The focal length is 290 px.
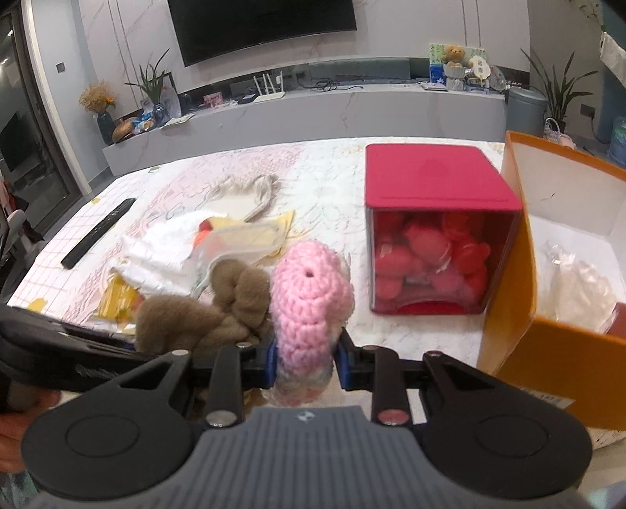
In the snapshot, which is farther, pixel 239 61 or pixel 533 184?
pixel 239 61

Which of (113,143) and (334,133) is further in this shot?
(113,143)

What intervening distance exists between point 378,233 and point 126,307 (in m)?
0.264

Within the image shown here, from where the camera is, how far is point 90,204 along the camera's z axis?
0.617 m

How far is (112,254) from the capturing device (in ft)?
1.347

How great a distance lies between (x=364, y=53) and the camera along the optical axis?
135.8cm

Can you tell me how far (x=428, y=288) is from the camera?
0.224m

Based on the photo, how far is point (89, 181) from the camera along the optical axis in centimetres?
192.8

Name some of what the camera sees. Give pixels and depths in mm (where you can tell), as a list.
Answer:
- brown plush [188, 321]
- black remote [98, 231]: 468 mm
- red lid [434, 184]: 186 mm
- open orange box [556, 352]

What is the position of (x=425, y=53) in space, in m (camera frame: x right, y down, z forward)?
(0.673, -1.234, 1.270)

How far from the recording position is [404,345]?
0.752ft

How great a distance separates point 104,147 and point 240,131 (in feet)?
4.653

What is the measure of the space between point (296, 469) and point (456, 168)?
0.733 ft

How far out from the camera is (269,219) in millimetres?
394

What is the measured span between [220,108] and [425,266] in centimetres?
182.9

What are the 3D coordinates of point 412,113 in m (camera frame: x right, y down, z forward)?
(0.561, -0.832, 1.373)

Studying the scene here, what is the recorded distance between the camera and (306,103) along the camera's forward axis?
4.783 ft

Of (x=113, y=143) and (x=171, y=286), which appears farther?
(x=113, y=143)
